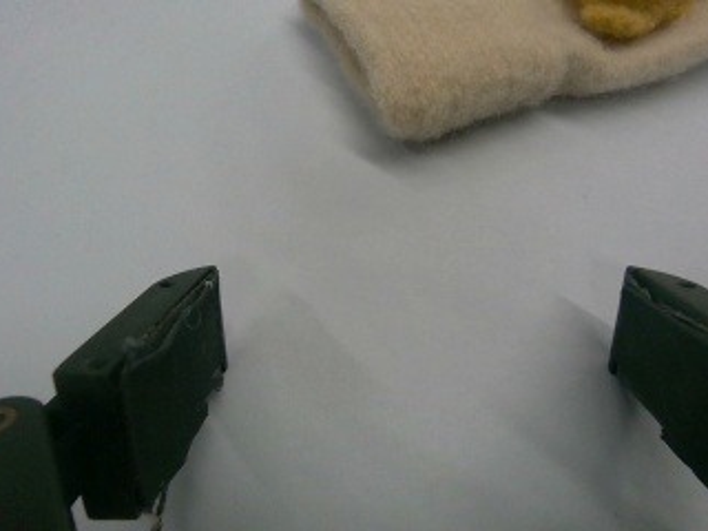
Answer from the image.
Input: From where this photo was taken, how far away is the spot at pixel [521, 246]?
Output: Roughly 11.7 centimetres.
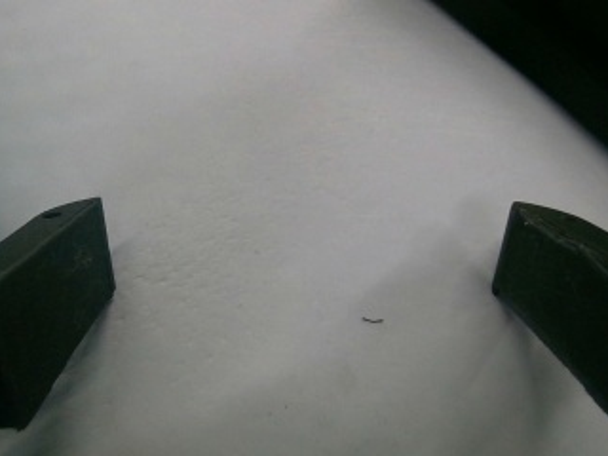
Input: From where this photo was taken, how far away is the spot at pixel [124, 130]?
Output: Roughly 11.3 centimetres.
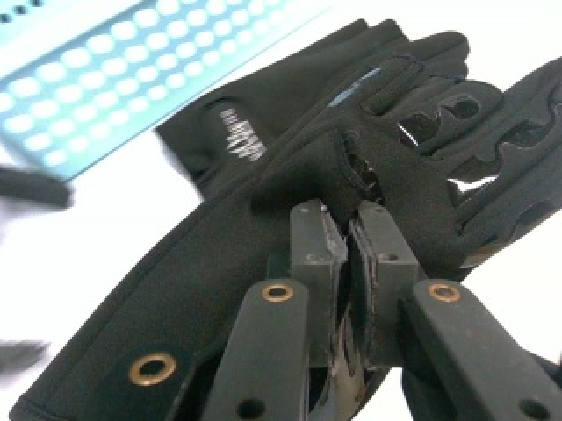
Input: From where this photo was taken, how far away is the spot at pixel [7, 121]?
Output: Roughly 21.2 centimetres.
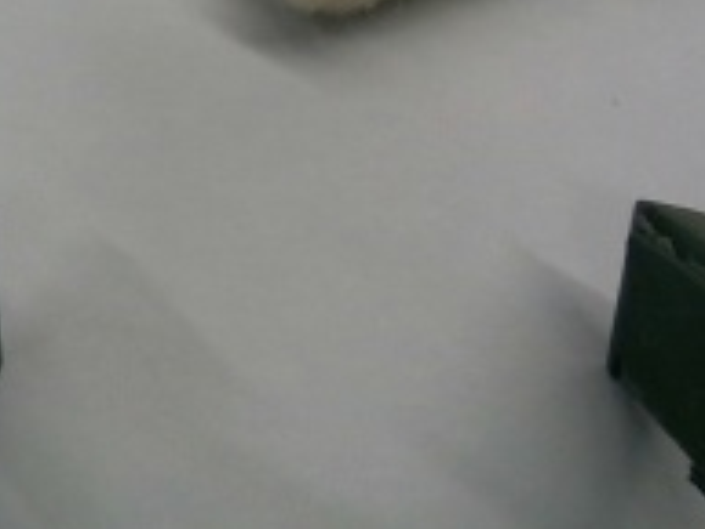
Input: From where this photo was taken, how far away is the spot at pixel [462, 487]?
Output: Roughly 10.4 centimetres.
